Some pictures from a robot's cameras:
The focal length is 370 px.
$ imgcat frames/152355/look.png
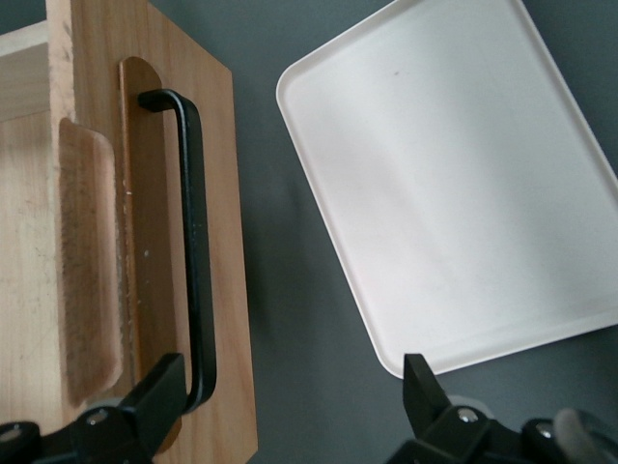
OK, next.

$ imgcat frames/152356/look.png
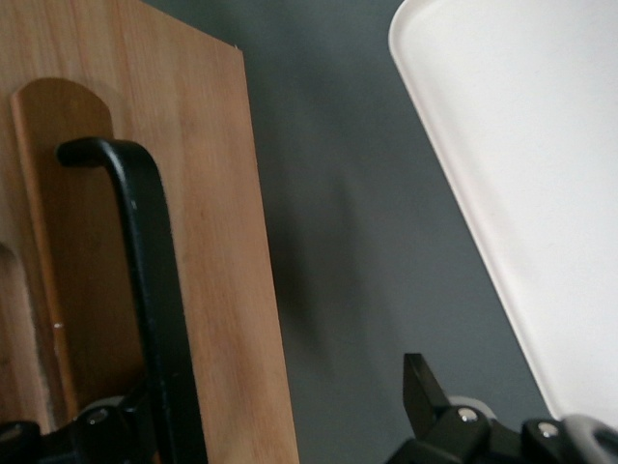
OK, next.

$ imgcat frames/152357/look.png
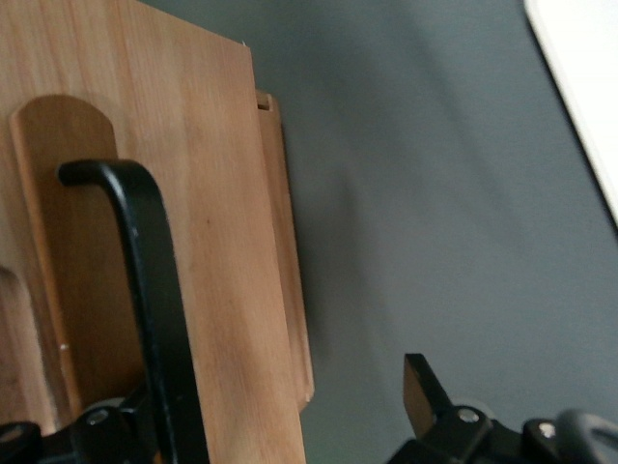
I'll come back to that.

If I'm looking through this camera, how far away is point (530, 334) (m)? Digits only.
0.314

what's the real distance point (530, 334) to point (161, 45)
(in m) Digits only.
0.338

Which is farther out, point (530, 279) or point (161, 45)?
point (530, 279)

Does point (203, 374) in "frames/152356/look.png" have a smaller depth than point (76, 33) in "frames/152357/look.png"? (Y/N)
N.

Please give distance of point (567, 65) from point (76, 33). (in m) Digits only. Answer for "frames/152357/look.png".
0.311

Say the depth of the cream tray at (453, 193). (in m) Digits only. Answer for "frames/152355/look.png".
0.398

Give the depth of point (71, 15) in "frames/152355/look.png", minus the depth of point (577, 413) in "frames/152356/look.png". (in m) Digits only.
-0.135

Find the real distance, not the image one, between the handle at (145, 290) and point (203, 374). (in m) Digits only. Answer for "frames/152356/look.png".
0.076

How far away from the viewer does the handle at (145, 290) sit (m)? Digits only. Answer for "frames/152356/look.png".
0.099

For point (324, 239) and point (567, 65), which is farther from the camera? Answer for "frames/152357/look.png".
point (324, 239)

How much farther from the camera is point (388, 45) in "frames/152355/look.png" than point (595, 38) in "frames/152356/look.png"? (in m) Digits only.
0.162

